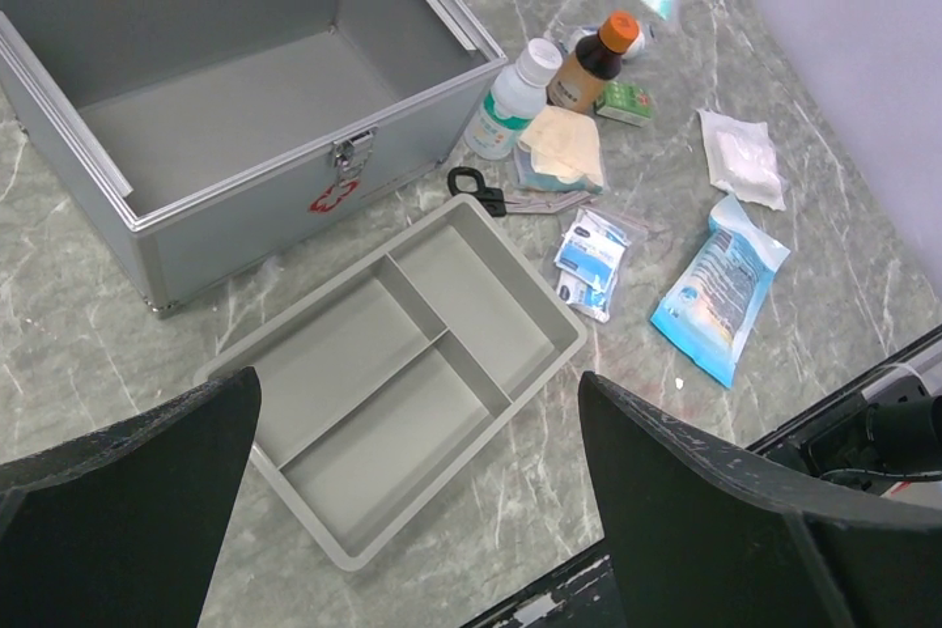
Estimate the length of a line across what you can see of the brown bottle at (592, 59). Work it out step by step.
Physical size ≈ 4.1 cm
Edge pixels: (575, 48), (615, 76)
Apparent size = √((615 - 575)² + (76 - 48)²) = 49 px
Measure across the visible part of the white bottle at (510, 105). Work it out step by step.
Physical size ≈ 10.3 cm
Edge pixels: (475, 152), (555, 47)
Apparent size = √((555 - 475)² + (152 - 47)²) = 132 px
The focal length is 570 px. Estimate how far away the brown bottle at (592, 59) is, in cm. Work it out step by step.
Distance from the camera = focal length × physical size / apparent size = 570 × 4.1 / 49 = 47.7 cm
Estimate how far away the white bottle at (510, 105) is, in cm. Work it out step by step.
Distance from the camera = focal length × physical size / apparent size = 570 × 10.3 / 132 = 44.5 cm
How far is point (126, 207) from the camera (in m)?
0.247
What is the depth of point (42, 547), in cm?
6.9
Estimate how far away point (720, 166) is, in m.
0.593
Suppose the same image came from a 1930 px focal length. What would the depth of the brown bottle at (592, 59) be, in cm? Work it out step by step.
Distance from the camera = focal length × physical size / apparent size = 1930 × 4.1 / 49 = 161.5 cm
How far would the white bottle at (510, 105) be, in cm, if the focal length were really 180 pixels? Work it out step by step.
Distance from the camera = focal length × physical size / apparent size = 180 × 10.3 / 132 = 14.0 cm
